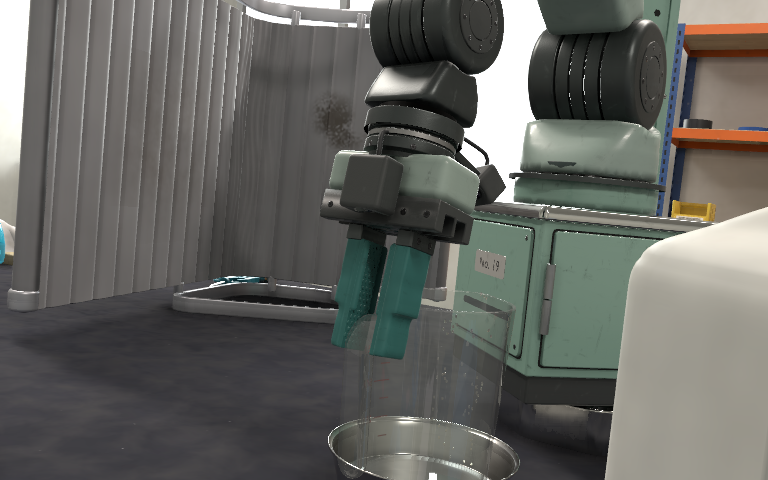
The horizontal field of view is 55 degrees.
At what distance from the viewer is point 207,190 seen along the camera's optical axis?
1326mm

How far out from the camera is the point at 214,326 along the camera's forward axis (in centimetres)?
115.3

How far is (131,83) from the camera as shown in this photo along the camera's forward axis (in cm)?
108.2

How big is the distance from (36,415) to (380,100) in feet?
1.469

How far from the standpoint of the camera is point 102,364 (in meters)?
0.871

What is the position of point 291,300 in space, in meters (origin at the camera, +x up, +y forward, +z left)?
(-0.123, 1.482, 0.188)

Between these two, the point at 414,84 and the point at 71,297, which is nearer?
the point at 414,84

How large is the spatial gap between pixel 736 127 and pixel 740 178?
0.771 ft

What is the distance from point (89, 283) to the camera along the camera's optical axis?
104.0cm

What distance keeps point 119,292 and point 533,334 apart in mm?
691

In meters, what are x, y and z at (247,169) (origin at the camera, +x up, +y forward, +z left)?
(0.140, 1.448, 0.271)

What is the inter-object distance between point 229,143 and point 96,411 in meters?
0.765

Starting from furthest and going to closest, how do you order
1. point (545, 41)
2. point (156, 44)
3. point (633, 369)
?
point (156, 44) > point (545, 41) > point (633, 369)

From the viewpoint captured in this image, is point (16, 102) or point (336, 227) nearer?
point (336, 227)

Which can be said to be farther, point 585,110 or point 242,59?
point 242,59

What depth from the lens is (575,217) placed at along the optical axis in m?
0.677

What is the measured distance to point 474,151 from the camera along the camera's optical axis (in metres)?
3.969

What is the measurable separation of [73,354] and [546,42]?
2.195ft

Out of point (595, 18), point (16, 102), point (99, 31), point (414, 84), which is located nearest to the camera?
point (414, 84)

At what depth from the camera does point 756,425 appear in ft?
0.660

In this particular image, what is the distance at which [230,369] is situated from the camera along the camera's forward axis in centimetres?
90.5

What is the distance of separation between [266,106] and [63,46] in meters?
0.544

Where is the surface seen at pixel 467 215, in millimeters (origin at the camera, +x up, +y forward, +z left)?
(16, 489, -56)
